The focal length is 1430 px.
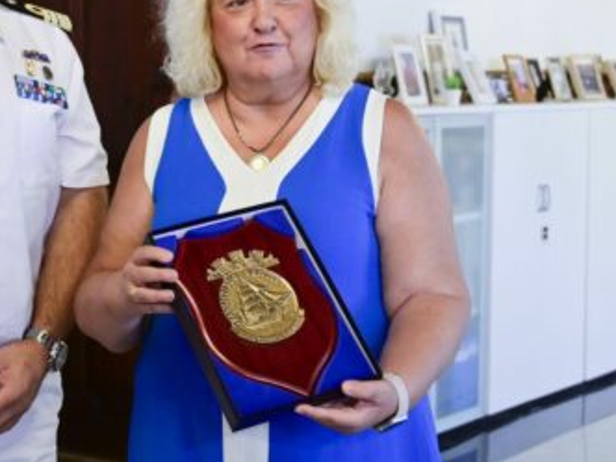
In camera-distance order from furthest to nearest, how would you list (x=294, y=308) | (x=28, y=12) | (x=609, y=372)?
1. (x=609, y=372)
2. (x=28, y=12)
3. (x=294, y=308)

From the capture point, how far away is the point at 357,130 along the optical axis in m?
2.09

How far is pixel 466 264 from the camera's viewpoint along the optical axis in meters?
5.31

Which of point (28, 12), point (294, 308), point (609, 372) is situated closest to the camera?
point (294, 308)

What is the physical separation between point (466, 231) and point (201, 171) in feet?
10.9

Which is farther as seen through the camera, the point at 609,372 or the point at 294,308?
the point at 609,372

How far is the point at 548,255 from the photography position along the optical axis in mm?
5724

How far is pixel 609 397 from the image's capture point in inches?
233

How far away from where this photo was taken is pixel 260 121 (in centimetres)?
214

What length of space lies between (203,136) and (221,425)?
0.43m

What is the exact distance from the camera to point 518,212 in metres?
5.53

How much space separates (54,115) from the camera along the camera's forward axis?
8.02ft

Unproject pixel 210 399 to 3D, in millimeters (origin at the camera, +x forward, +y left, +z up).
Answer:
(2067, 140, -243)

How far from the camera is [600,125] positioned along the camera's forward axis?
5988mm

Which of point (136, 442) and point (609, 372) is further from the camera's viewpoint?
point (609, 372)

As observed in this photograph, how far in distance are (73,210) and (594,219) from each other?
152 inches

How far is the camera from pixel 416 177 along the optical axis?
2069 mm

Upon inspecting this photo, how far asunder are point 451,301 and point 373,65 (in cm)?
358

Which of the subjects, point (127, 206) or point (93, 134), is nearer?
point (127, 206)

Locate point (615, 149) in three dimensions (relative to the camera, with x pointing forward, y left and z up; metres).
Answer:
(6.10, -1.31, 0.35)

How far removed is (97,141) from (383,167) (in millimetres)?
690

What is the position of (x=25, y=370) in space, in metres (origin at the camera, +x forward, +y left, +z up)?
(2.31, 0.46, -0.22)

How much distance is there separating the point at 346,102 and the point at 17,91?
0.60m
